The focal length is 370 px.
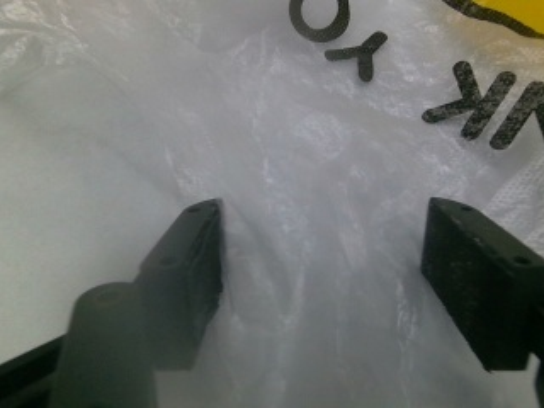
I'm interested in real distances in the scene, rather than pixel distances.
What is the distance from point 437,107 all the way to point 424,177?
2.9 cm

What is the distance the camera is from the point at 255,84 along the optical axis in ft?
0.428

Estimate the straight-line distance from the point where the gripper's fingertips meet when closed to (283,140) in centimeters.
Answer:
2.9

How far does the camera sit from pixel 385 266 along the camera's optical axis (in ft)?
0.302

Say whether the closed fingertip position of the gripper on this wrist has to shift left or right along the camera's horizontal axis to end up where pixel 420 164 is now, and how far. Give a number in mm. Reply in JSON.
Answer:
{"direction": "right", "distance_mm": 29}

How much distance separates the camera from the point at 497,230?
3.01 inches

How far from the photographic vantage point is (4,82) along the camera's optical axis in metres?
0.142

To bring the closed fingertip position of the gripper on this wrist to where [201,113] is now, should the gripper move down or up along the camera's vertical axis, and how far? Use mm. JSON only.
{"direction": "up", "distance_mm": 37}

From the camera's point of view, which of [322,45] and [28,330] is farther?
[322,45]

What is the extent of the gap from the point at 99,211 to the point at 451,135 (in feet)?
0.342

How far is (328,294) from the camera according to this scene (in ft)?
0.295

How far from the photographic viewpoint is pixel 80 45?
153mm

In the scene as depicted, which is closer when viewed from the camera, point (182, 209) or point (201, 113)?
point (182, 209)

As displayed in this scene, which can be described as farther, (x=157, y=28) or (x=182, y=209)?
(x=157, y=28)

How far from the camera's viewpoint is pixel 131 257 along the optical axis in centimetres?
9.4

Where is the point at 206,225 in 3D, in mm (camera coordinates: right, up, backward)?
(-15, -5, -88)

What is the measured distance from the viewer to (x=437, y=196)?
0.100 m

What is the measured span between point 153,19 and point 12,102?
65 millimetres

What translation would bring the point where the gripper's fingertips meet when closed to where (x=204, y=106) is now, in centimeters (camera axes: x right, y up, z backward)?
(-3.8, 4.0, -1.6)

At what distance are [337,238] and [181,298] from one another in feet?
0.138

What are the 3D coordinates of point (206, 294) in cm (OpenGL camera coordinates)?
(-1.4, -2.0, -8.3)

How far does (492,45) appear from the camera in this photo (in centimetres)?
12.6

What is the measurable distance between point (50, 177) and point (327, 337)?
107 mm

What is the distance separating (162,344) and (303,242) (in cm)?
4.1

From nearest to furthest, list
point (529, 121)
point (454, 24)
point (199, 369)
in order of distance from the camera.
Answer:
point (199, 369) < point (529, 121) < point (454, 24)

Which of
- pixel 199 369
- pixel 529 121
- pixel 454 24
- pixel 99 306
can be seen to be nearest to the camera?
pixel 99 306

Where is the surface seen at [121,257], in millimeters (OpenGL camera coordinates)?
(-38, -13, -95)
